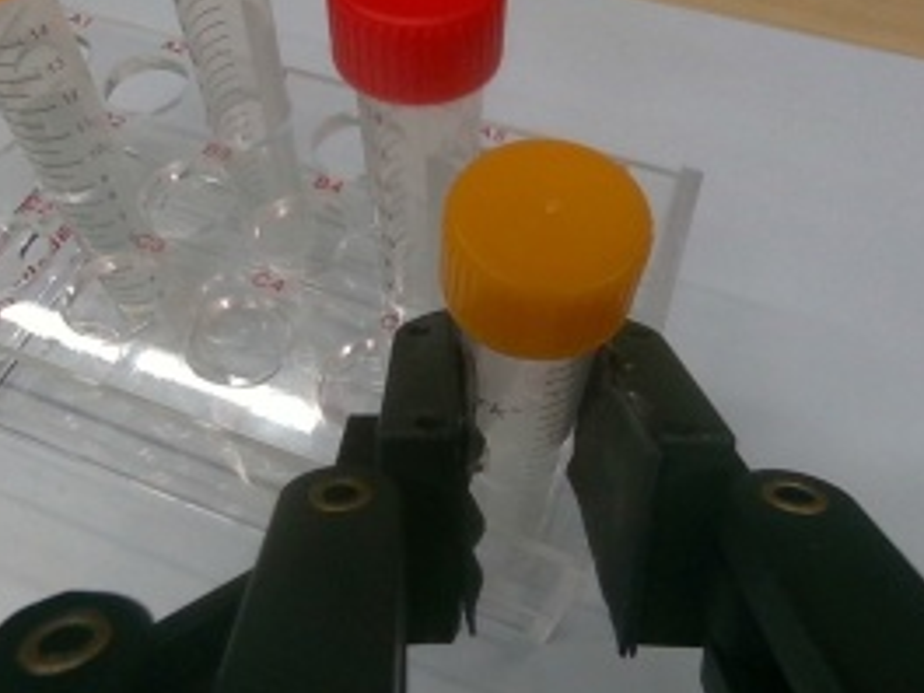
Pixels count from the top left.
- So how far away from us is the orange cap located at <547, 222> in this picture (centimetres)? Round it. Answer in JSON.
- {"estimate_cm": 6}
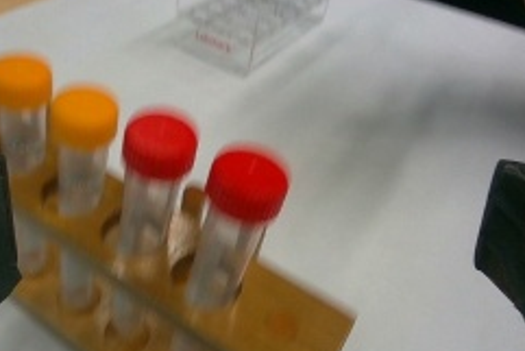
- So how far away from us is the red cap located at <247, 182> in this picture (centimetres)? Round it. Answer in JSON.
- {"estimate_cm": 12}
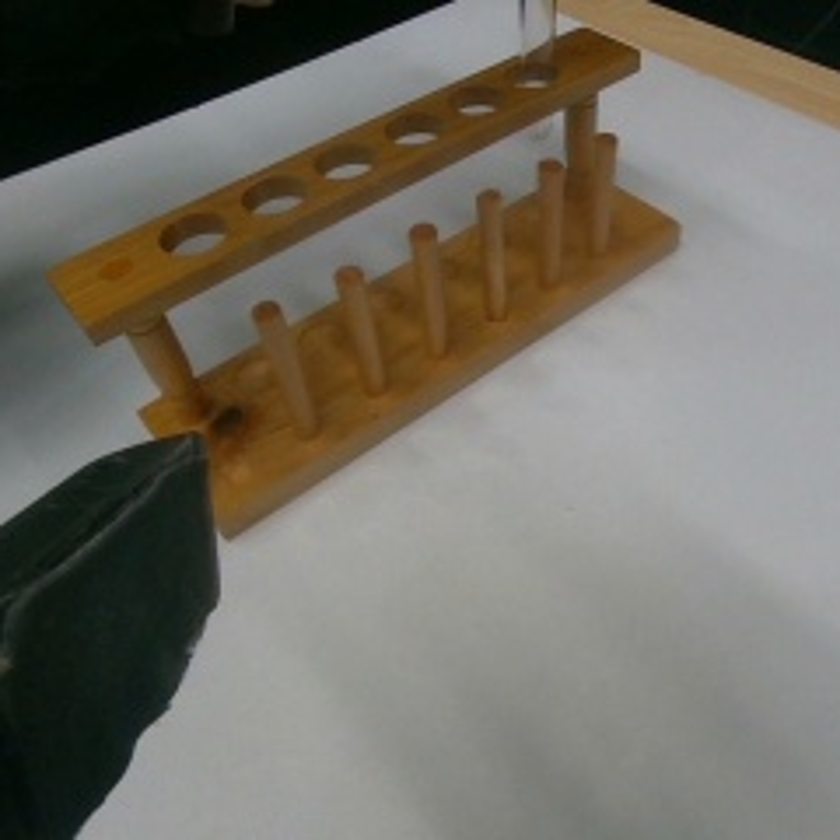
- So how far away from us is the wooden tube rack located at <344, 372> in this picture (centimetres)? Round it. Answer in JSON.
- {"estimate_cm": 30}
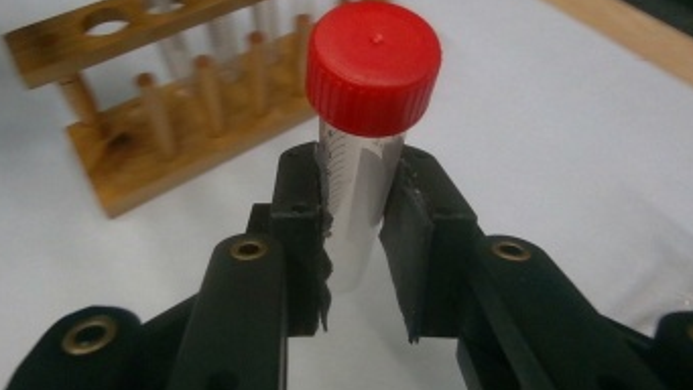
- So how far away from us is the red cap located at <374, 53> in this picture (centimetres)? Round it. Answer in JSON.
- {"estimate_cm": 6}
